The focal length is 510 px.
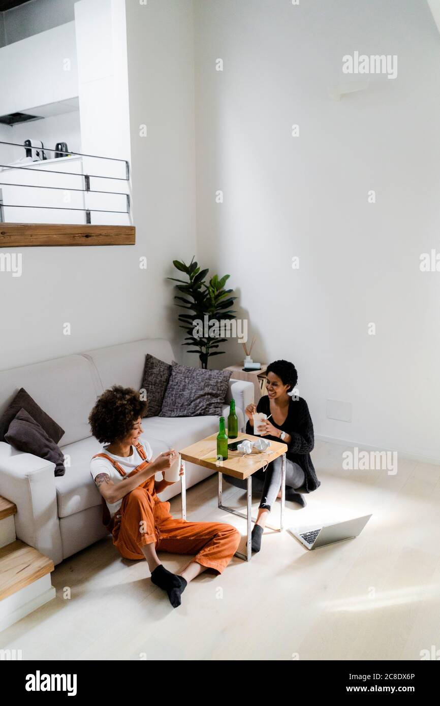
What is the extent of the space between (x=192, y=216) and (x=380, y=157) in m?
1.62

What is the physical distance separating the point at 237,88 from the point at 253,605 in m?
3.60

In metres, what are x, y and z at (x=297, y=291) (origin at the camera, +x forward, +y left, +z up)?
(3.93, -0.59, 0.47)

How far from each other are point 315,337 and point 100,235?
173 cm

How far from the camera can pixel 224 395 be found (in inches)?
135

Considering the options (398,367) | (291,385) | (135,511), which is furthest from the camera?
(398,367)

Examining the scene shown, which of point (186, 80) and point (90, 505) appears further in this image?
point (186, 80)

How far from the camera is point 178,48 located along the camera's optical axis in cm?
398

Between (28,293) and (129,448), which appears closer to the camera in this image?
(129,448)

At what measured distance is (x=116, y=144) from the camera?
3.70 m

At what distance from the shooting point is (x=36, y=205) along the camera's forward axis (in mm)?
4223

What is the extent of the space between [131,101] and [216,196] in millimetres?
990

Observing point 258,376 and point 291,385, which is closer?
point 291,385

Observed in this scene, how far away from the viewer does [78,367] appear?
3146 millimetres

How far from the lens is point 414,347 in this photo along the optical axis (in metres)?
3.48

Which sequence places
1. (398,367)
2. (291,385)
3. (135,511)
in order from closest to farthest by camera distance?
(135,511) → (291,385) → (398,367)

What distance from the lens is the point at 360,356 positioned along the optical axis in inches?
146

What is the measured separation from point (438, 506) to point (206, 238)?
8.90ft

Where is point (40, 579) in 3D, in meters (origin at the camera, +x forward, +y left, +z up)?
(2.18, 0.76, -0.96)

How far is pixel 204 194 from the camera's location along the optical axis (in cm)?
431

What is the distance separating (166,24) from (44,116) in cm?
161

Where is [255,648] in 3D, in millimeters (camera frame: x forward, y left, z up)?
(1923, -133, -1109)

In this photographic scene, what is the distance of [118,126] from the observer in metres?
3.67
